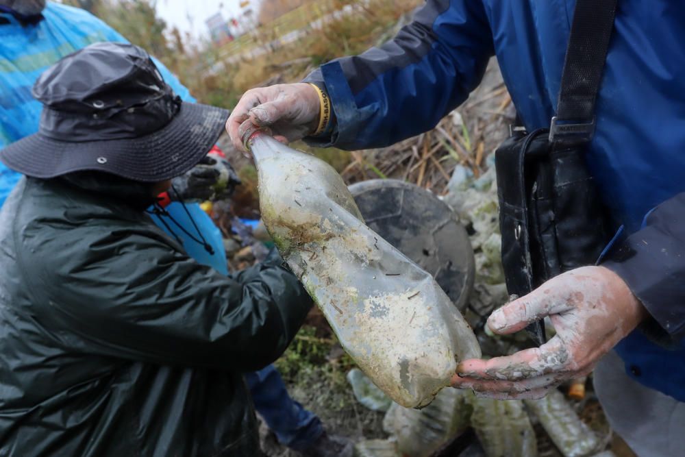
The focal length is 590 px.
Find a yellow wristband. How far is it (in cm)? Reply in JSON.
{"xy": [322, 110], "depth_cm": 66.5}
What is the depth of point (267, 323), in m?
0.790
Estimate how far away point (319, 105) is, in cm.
66.3
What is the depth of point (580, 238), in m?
0.563
